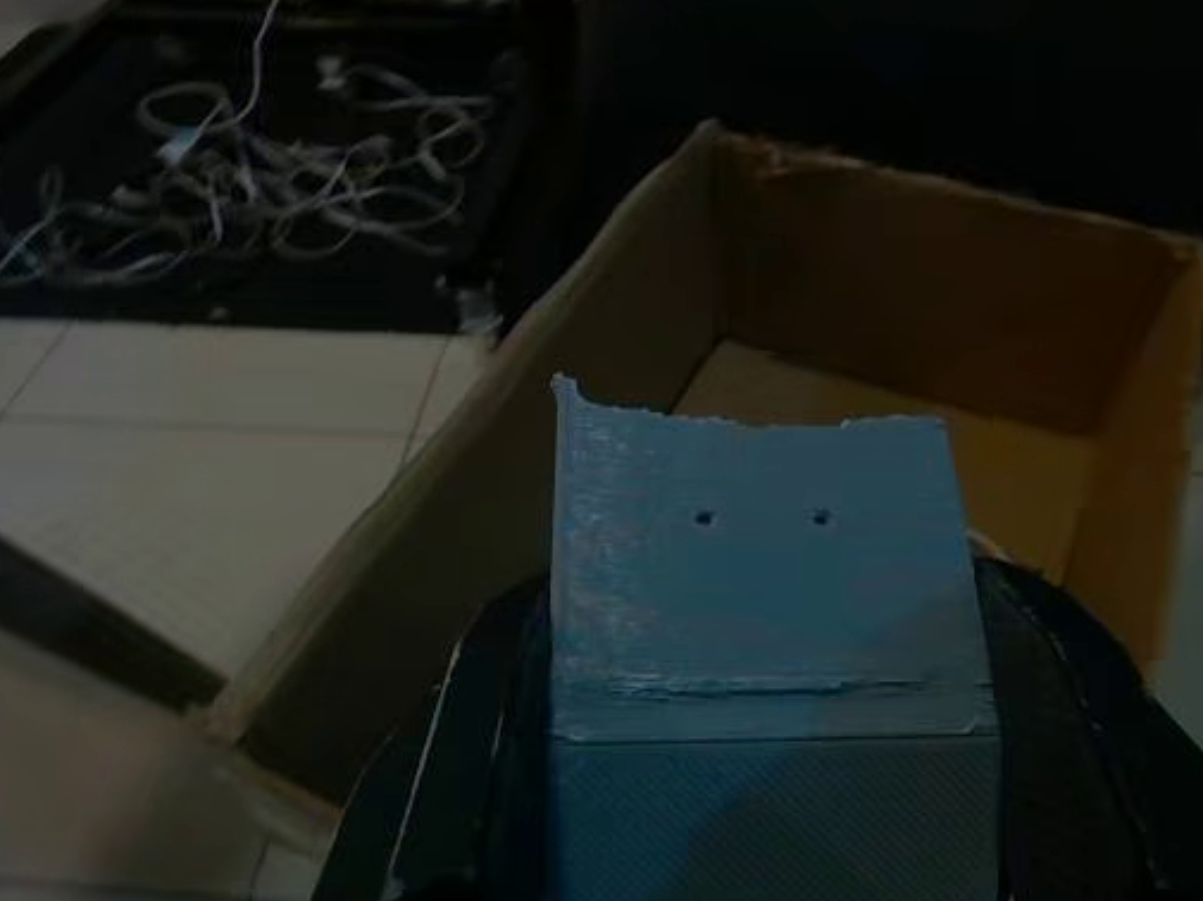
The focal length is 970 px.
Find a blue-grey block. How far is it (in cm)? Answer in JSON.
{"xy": [775, 756], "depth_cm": 8.3}
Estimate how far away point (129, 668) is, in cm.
69.2
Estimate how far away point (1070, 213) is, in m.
0.57
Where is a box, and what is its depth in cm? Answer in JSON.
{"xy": [765, 284], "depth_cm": 69.0}
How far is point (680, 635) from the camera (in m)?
0.09
